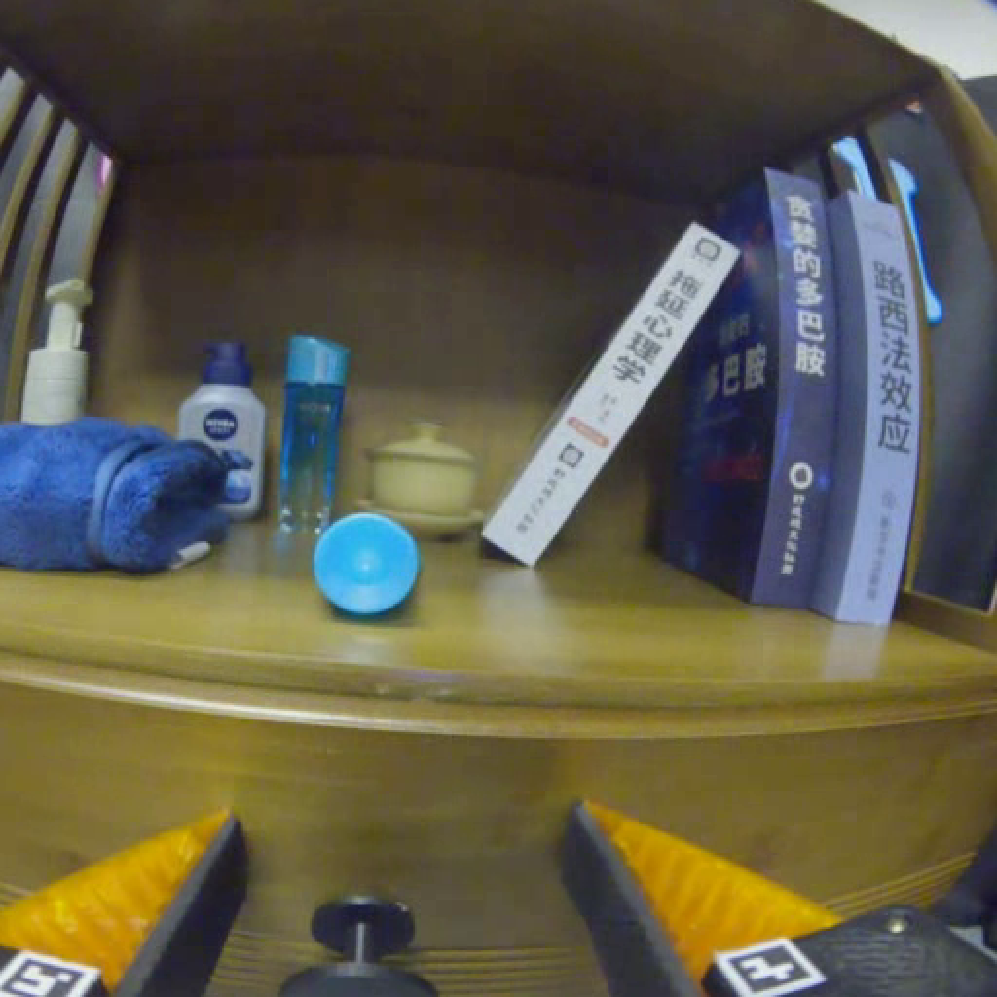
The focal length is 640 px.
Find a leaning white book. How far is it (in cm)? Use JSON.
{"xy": [608, 396], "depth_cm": 31.1}
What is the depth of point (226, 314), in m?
0.469
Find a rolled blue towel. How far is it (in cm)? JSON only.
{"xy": [20, 493], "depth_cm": 20.1}
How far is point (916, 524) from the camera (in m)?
0.251
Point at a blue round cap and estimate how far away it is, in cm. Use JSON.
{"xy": [367, 563], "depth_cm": 18.6}
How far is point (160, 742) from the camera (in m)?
0.140
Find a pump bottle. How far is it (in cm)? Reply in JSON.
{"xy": [55, 359], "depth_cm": 36.7}
